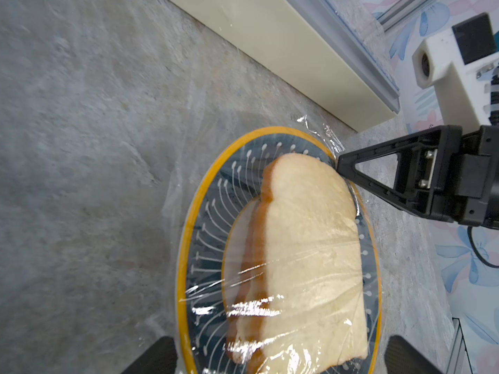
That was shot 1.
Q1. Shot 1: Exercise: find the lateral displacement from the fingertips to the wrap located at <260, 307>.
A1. 1.1 cm to the left

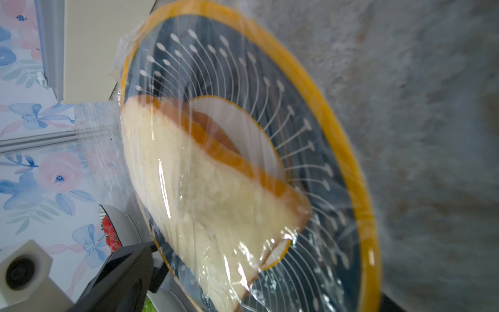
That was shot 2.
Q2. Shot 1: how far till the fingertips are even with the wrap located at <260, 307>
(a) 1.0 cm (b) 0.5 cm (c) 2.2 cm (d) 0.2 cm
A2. (c)

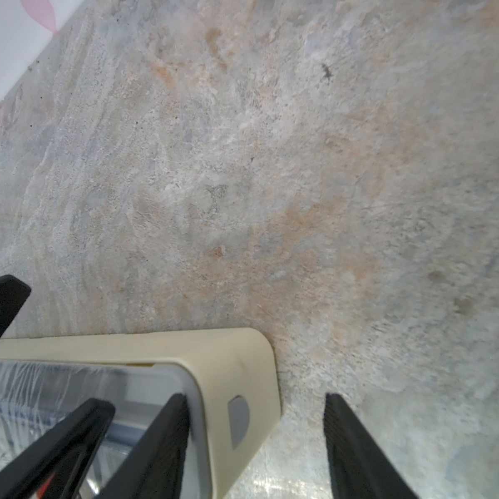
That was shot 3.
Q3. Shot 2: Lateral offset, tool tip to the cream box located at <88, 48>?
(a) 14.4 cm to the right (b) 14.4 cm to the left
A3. (b)

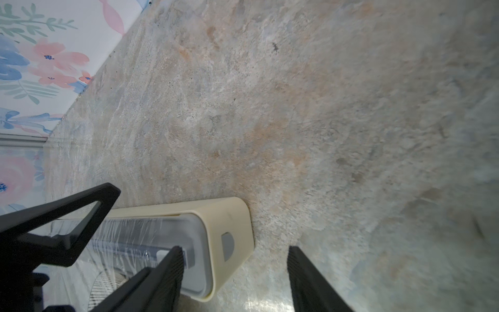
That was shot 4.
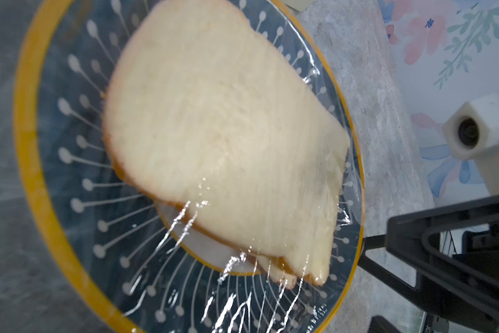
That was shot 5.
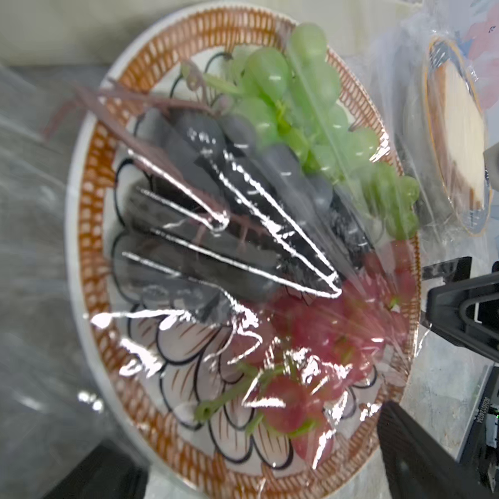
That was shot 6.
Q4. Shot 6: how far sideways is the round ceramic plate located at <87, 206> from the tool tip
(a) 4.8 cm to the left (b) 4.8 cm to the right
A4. (a)

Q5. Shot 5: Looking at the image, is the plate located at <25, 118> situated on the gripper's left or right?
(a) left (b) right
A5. (a)

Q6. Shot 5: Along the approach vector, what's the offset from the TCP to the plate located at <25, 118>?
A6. 0.8 cm

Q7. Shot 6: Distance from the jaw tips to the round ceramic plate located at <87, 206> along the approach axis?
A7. 0.8 cm

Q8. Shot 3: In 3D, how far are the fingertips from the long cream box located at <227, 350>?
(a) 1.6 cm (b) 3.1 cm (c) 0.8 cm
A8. (b)

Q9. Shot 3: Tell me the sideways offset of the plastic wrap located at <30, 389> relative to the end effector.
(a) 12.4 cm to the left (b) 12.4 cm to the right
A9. (a)

